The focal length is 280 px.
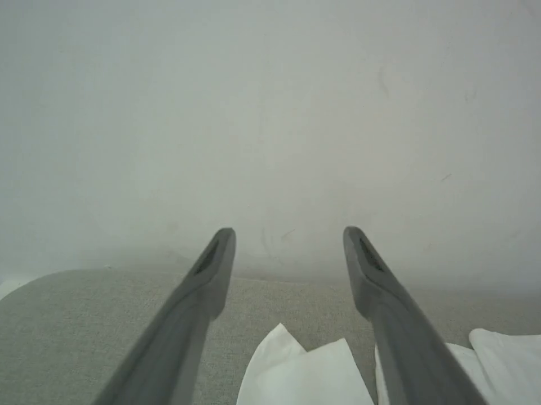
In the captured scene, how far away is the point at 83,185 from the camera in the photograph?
1.395ft

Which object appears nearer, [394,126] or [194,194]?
[394,126]

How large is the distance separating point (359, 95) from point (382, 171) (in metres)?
0.104

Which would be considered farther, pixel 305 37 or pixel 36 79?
pixel 36 79

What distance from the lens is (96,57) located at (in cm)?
31.7

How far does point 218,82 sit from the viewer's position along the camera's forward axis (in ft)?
1.030

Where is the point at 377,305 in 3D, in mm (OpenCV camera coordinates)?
(29, 28, 72)

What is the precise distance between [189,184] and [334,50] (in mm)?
254

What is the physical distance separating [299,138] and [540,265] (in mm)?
447

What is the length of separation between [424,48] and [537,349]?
1.197 ft

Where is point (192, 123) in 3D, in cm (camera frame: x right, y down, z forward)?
(-9.4, -9.7, 34.7)

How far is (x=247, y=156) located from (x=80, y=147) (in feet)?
0.734

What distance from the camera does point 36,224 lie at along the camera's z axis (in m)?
0.486

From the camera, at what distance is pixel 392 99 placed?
0.295 metres

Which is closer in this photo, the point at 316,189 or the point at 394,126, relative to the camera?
the point at 394,126

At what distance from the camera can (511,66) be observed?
10.07 inches

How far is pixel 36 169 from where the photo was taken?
1.375ft

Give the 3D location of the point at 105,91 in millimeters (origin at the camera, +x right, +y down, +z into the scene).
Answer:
(-193, -130, 339)

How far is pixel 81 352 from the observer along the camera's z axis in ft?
0.902

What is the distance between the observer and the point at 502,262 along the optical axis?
408 millimetres

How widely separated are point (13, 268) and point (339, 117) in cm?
66.3
